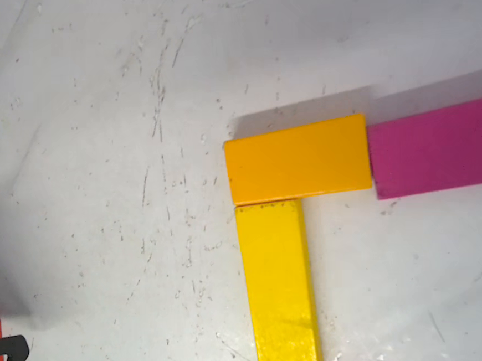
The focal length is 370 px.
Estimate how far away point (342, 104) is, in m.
0.165
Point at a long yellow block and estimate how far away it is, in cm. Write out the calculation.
Pixel: (272, 237)
Edges: (250, 304), (313, 296)
Span in the image = sqrt((313 - 250)**2 + (304 - 296)**2) = 64 px
Real span ~ 3.0 cm
Distance from the camera = focal length * real span / span in the image = 370 * 3.0 / 64 = 17.3 cm
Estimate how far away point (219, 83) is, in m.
0.185
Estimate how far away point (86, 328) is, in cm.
25.6
